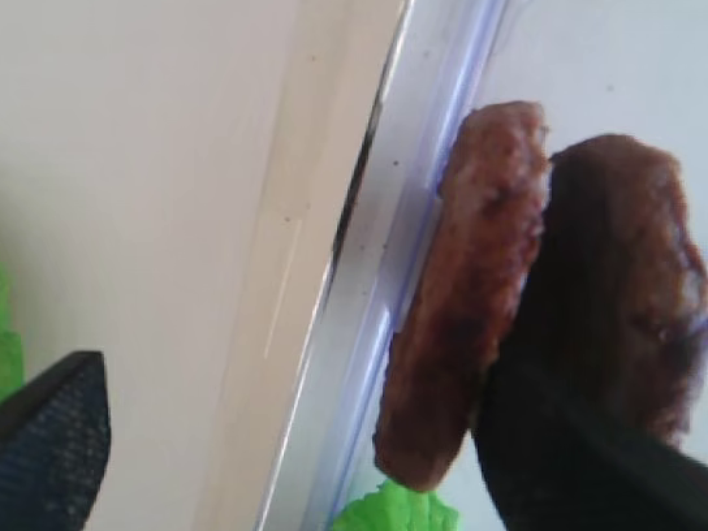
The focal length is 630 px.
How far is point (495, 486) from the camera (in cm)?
11.4
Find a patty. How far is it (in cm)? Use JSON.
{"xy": [487, 242], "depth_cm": 11.0}
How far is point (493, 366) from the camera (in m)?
0.11
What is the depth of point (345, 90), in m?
0.19
